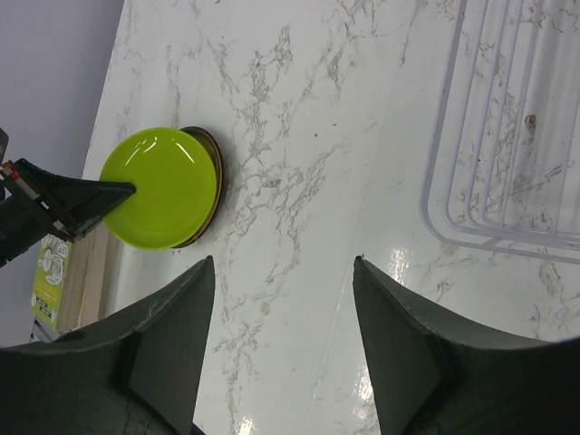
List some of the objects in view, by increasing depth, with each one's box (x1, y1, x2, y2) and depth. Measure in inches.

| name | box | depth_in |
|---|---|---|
| clear plastic tray | [420, 0, 580, 264] | 10.3 |
| brown plate | [174, 126, 226, 249] | 17.2 |

